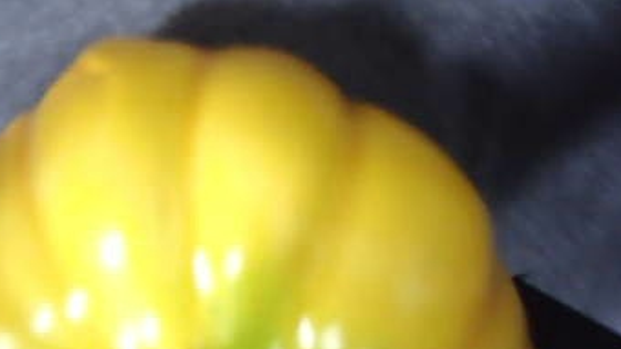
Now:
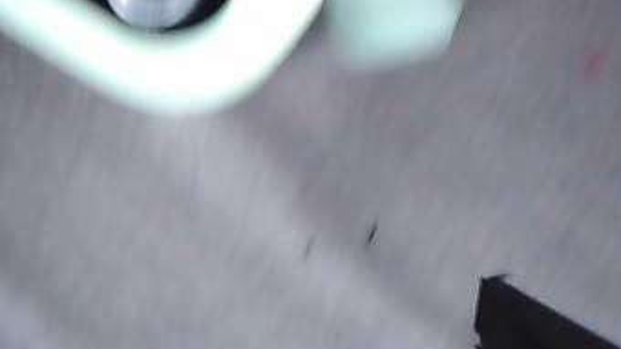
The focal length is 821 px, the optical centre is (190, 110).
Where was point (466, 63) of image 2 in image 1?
out of view
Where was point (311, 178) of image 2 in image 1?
out of view
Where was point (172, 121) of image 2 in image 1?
out of view
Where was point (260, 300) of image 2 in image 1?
out of view
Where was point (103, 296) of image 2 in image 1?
out of view
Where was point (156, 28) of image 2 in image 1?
out of view
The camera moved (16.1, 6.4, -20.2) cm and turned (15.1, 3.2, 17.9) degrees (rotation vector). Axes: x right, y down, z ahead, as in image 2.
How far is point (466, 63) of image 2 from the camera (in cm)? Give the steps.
Match in image 1: out of view, so can't triangulate
Depth: about 32.8 cm
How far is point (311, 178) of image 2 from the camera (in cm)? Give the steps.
Match in image 1: out of view, so can't triangulate
Depth: about 33.1 cm
